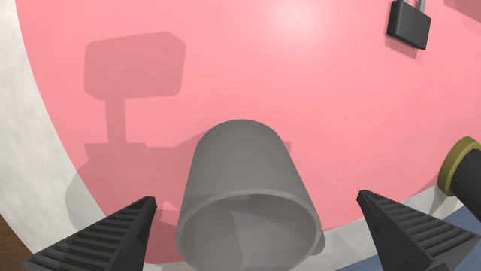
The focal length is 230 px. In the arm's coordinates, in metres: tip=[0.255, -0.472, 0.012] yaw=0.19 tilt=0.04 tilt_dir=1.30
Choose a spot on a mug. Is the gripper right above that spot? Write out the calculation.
Mug: pixel (246, 217)
Spot straight below the gripper: (246, 126)
Gap right in the picture ≈ 0.000 m
Gap up in the picture ≈ -0.075 m
Picture right, in the arm's axes = (cos(yaw), sin(yaw)) = (cos(0.19), sin(0.19)) = (0.982, 0.189)
Picture up, in the arm's axes = (-sin(yaw), cos(yaw)) = (-0.189, 0.982)
Move = gap right · picture right + gap up · picture up = 0.000 · (0.982, 0.189) + (-0.075) · (-0.189, 0.982) = (0.014, -0.074) m
Target = tip + move = (0.255, -0.472) + (0.014, -0.074) = (0.269, -0.546) m
Length of the move = √(0.014² + (-0.074)²) = 0.075 m
Lined up (within 0.02 m)? 0.075 ≥ 0.02, so no
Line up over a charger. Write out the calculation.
Charger: pixel (409, 23)
Spot straight below the gripper: (246, 126)
Gap right in the picture ≈ 0.135 m
Gap up in the picture ≈ 0.096 m
Picture right, in the arm's axes = (cos(yaw), sin(yaw)) = (cos(0.19), sin(0.19)) = (0.982, 0.189)
Picture up, in the arm's axes = (-sin(yaw), cos(yaw)) = (-0.189, 0.982)
Move = gap right · picture right + gap up · picture up = 0.135 · (0.982, 0.189) + 0.096 · (-0.189, 0.982) = (0.114, 0.120) m
Target = tip + move = (0.255, -0.472) + (0.114, 0.120) = (0.369, -0.352) m
Length of the move = √(0.114² + 0.120²) = 0.166 m
Lined up already (within 0.02 m)? 0.166 ≥ 0.02, so no
